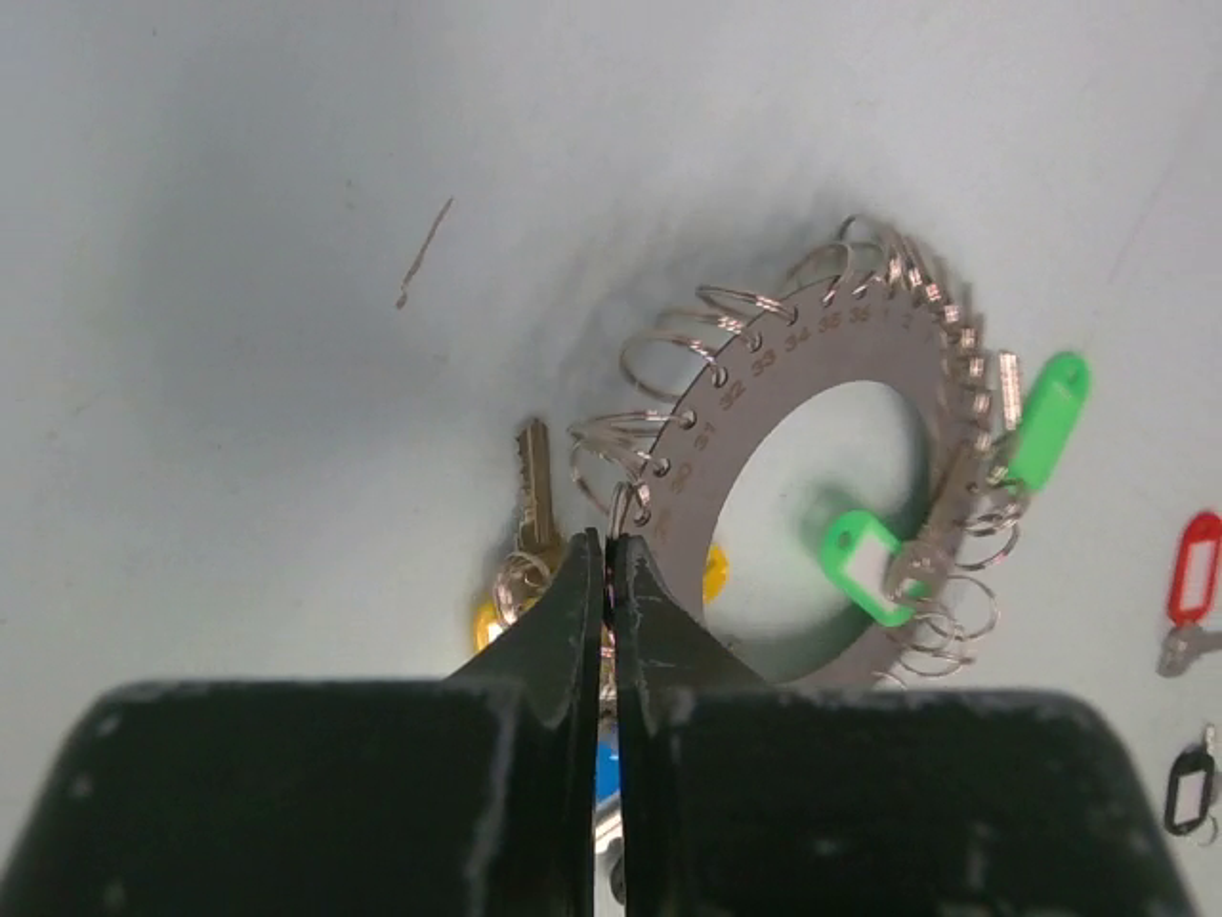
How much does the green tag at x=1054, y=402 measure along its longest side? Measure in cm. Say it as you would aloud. Four centimetres
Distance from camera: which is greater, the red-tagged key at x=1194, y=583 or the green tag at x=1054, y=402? The red-tagged key
